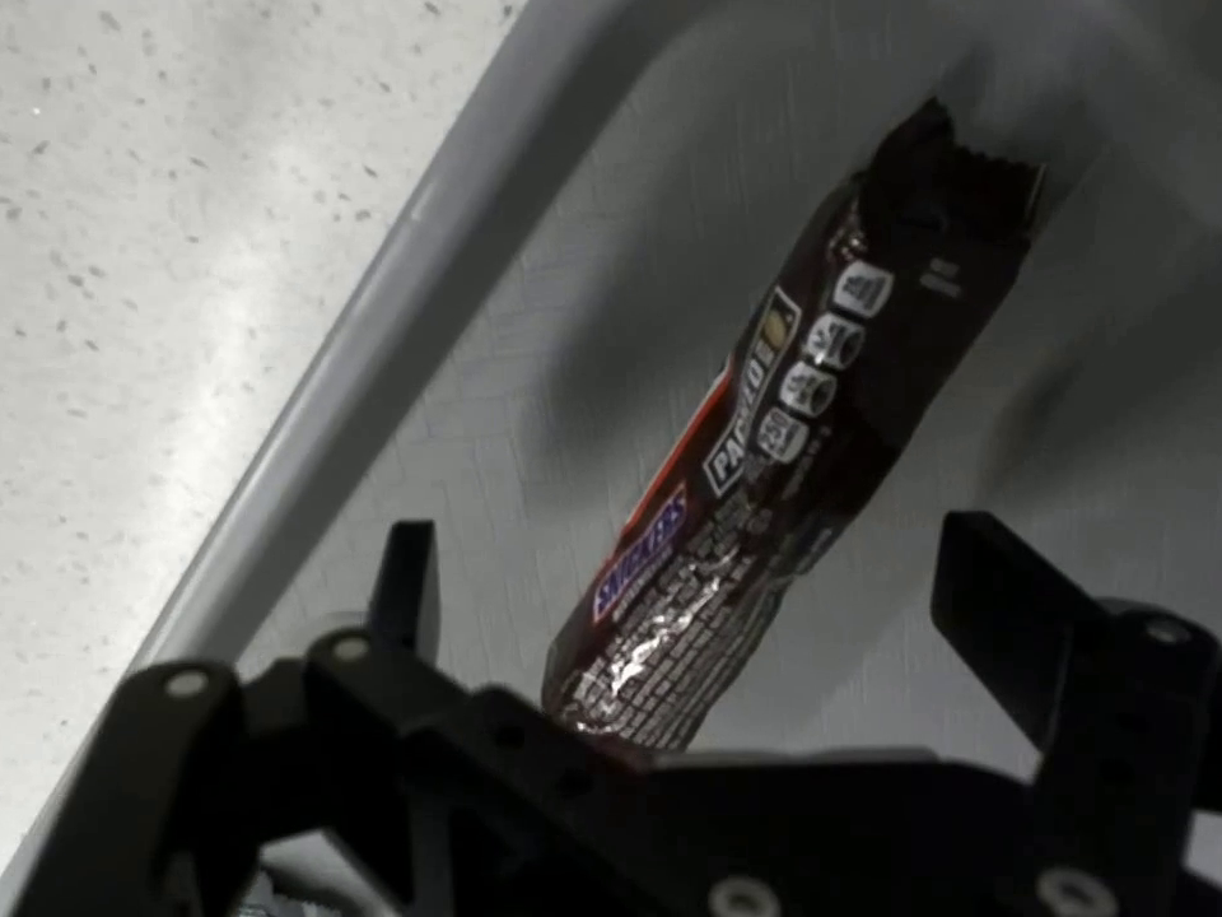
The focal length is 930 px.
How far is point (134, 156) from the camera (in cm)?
17.8
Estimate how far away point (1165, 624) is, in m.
0.112
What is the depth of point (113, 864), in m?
0.080
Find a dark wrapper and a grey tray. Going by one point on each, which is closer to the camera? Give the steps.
Dark wrapper: pixel (896, 275), depth: about 13.8 cm
Grey tray: pixel (665, 125), depth: about 16.0 cm
Compare the depths: 13.8 < 16.0
Answer: dark wrapper
